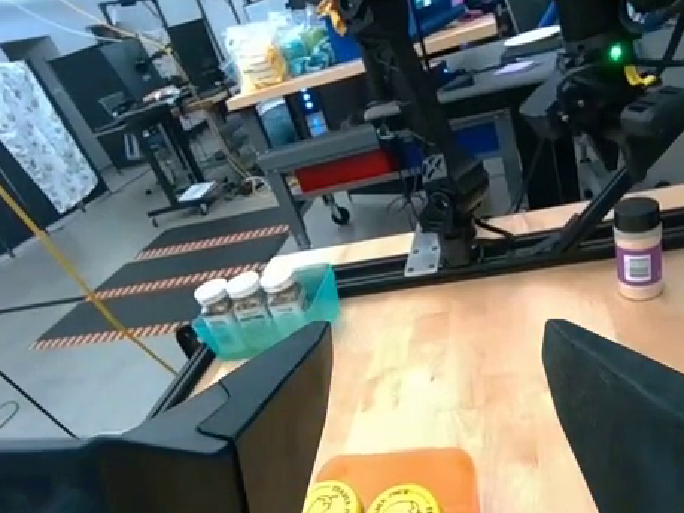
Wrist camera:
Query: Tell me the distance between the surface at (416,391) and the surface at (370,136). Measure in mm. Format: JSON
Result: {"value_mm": 1928}
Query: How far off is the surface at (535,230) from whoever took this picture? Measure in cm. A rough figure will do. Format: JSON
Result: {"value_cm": 73}
